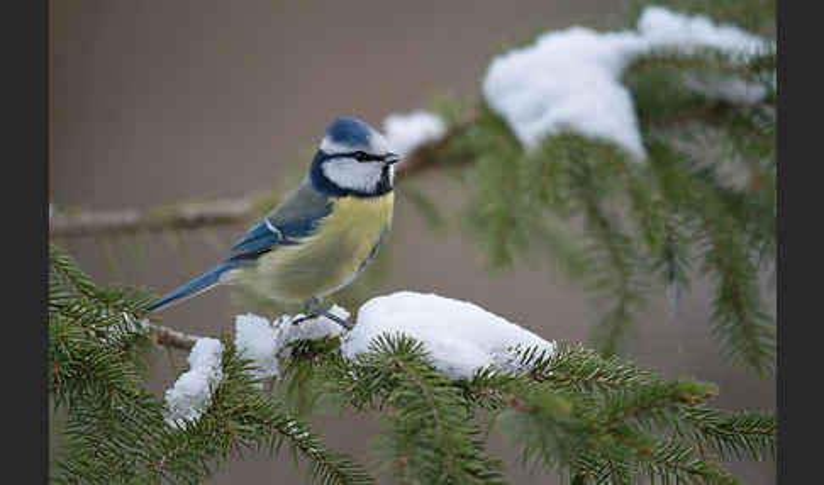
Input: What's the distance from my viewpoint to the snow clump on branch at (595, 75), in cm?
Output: Roughly 48.5cm
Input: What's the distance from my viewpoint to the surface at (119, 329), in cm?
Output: Roughly 35.8cm
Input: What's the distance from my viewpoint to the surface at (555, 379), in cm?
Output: Roughly 33.7cm
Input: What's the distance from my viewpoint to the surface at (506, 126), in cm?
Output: Roughly 50.6cm
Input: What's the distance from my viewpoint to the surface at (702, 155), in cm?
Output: Roughly 49.7cm
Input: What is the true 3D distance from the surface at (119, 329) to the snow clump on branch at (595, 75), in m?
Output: Roughly 0.237m
